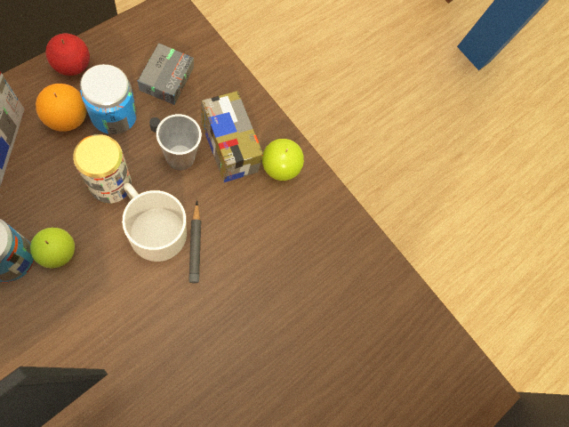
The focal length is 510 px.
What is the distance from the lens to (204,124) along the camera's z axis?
864mm

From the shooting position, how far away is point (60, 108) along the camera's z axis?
78.3 centimetres

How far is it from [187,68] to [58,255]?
0.376 meters

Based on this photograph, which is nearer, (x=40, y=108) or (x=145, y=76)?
(x=40, y=108)

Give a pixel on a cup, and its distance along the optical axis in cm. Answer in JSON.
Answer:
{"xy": [179, 140], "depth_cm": 84.9}

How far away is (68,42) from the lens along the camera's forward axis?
2.700 ft

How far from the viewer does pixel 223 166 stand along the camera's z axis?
0.815 meters

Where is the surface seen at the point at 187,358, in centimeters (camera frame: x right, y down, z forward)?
(-14.7, 22.0, 76.9)

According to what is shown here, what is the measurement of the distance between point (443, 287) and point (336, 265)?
1170 mm

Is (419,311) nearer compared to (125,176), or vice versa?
(125,176)

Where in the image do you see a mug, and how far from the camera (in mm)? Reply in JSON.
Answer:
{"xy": [154, 224], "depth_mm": 817}

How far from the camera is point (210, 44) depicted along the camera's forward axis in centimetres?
93.6

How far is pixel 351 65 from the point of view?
2.114m

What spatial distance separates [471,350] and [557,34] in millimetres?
2074

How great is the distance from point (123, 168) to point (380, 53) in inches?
65.68

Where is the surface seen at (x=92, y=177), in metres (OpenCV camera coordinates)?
(-0.268, -0.050, 0.707)

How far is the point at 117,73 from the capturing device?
77.7cm

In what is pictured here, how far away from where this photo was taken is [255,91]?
0.924 m

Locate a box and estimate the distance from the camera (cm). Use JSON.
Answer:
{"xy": [230, 136], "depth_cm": 80.4}

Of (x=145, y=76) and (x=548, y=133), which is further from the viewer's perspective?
(x=548, y=133)

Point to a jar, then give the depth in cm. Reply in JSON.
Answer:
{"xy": [108, 99], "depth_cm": 76.2}
